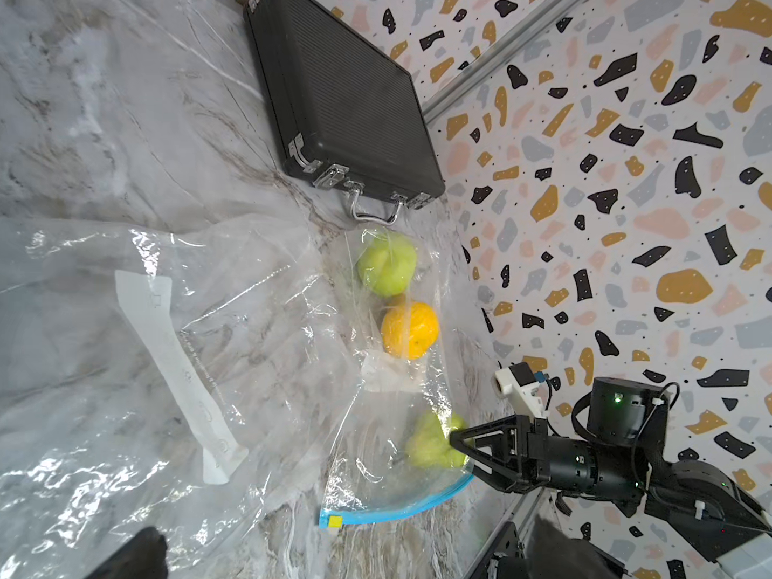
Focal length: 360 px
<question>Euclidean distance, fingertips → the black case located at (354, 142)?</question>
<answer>The black case located at (354, 142) lies roughly 0.417 m from the fingertips.</answer>
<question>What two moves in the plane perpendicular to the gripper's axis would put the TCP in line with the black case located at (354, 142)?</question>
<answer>To center the black case located at (354, 142) on the tool axis, the gripper moves 0.010 m to the right and 0.085 m up.</answer>
